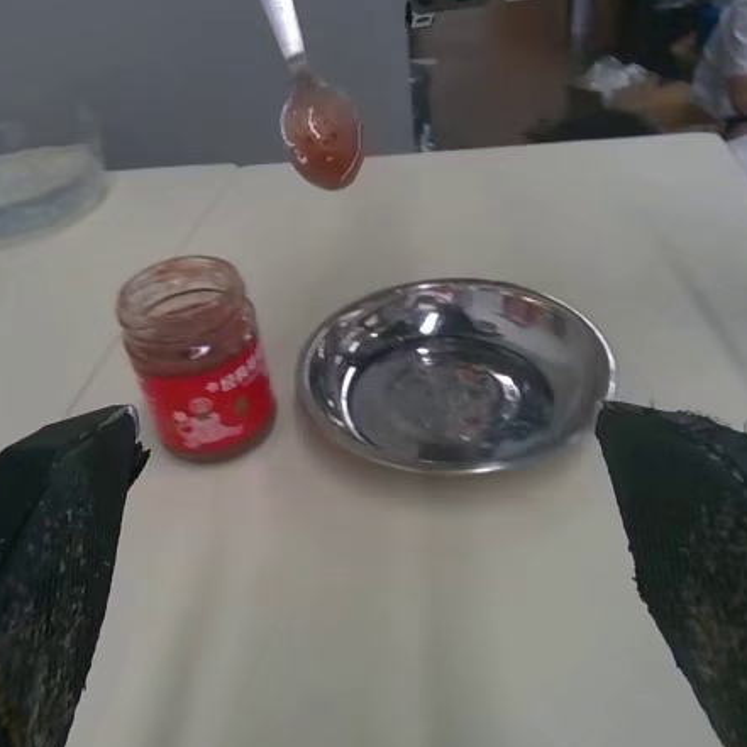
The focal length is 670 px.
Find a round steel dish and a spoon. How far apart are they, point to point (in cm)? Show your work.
Round steel dish: at (458, 375), depth ~ 32.5 cm
Spoon: at (319, 117), depth ~ 22.8 cm
Offset across the image ~ 11.3 cm
Depth offset = 32.5 - 22.8 = 9.7 cm
Total distance = sqrt(offset across the image**2 + depth offset**2) = sqrt(11.3**2 + 9.7**2) = 14.9 cm
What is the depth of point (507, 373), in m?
0.321
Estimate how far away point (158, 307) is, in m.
0.279
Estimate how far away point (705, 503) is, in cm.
7.4
